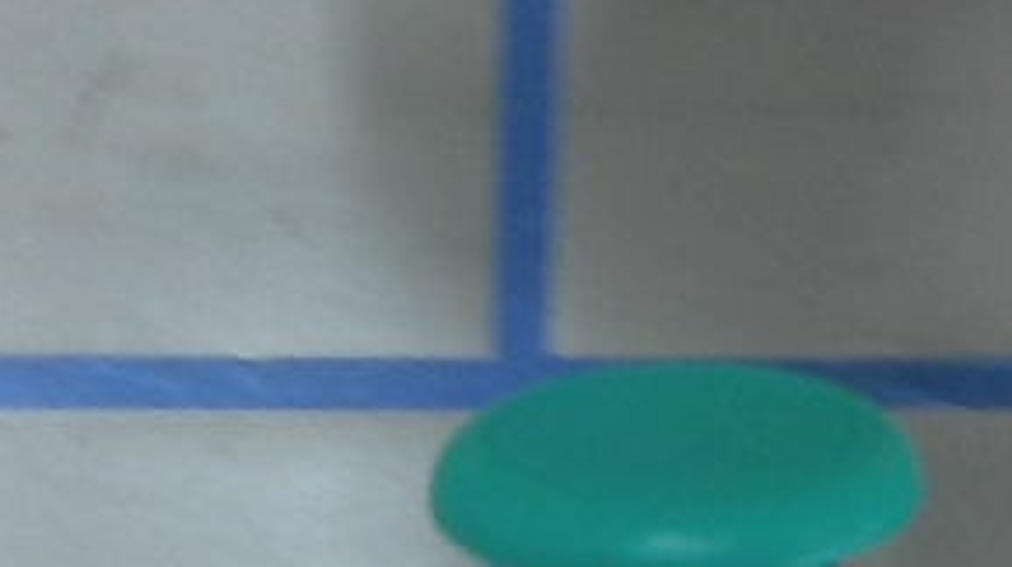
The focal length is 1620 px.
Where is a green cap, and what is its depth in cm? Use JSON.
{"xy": [667, 495], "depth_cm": 13.3}
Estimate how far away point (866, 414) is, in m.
0.146
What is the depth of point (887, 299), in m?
0.292
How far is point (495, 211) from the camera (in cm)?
28.8
